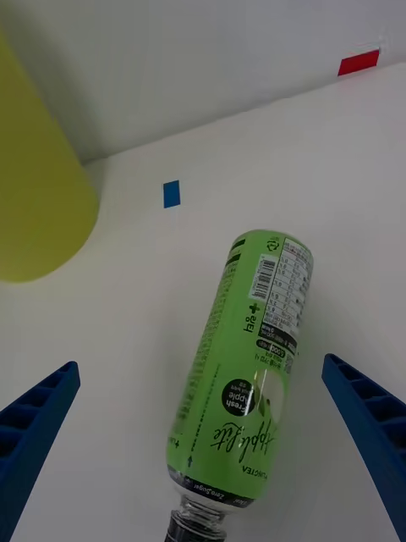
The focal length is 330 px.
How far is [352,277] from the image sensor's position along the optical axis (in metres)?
0.27

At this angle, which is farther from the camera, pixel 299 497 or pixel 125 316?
pixel 125 316

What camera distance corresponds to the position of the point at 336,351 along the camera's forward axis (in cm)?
24.1

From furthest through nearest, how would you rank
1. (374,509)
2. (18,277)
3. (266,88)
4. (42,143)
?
(266,88)
(18,277)
(42,143)
(374,509)

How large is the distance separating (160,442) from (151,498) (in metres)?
0.04

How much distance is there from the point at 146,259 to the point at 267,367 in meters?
0.18

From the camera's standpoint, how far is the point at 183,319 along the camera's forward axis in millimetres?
286

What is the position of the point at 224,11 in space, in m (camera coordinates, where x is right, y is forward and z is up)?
(0.024, 0.314, 0.251)

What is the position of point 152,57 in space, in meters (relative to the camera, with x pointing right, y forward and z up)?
(-0.049, 0.340, 0.224)

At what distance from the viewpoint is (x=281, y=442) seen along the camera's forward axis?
22.1cm

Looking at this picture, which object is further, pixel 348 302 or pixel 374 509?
pixel 348 302

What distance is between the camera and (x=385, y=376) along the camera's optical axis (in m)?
0.22

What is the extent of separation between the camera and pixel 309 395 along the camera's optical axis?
0.756 feet

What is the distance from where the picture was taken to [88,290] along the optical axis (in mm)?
330

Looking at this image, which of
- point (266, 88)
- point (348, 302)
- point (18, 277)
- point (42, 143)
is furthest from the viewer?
point (266, 88)

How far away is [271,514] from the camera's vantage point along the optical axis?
203 millimetres

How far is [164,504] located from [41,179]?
273 mm

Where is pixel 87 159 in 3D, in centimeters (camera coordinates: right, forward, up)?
(-14.7, 43.6, 15.0)

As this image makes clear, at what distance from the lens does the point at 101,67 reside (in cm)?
34.3

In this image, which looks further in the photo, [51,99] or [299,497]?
[51,99]

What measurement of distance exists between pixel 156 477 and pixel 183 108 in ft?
1.23

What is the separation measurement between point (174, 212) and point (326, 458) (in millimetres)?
253

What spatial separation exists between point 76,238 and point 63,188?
0.181 feet
